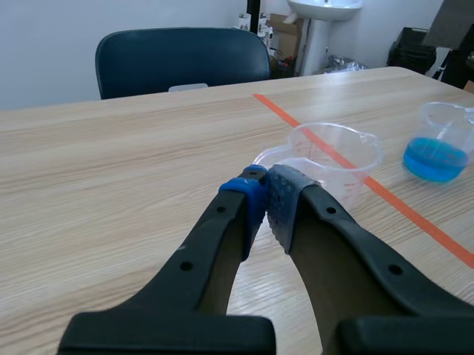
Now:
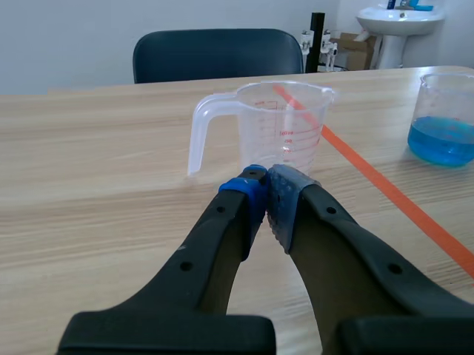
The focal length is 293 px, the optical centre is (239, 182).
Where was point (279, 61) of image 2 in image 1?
[248, 63]
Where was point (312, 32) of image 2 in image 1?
[249, 15]
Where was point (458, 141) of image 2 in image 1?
[451, 164]
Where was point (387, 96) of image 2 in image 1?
[362, 106]
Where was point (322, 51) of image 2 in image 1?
[259, 35]
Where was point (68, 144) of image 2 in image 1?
[85, 192]
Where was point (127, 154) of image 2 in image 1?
[161, 199]
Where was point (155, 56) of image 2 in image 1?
[121, 61]
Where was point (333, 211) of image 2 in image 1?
on the gripper
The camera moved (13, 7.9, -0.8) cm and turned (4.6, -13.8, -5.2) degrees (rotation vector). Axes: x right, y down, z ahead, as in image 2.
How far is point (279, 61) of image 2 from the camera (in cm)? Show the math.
Match in image 1: (248, 63)
Lens distortion: small
Corrected for the turn = (248, 63) rotated by (-4.6, 13.8, 5.2) degrees = (329, 90)
Disparity in x = 329 - 279 = 50 px
Pixels from centre = 329 - 239 = 90 px
Depth = (focal length × move right - pixels from centre × move ahead) / disparity = (293 × 13 - 90 × (-0.8)) / 50 = (3809 - (-72)) / 50 = 3881 / 50 = 77.6 cm
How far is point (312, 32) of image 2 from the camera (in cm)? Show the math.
Match in image 1: (249, 15)
Lens distortion: small
Corrected for the turn = (249, 15) rotated by (-4.6, 13.8, 5.2) degrees = (334, 43)
Disparity in x = 334 - 312 = 22 px
Pixels from centre = 334 - 239 = 95 px
Depth = (focal length × move right - pixels from centre × move ahead) / disparity = (293 × 13 - 95 × (-0.8)) / 22 = (3809 - (-76)) / 22 = 3885 / 22 = 176.6 cm
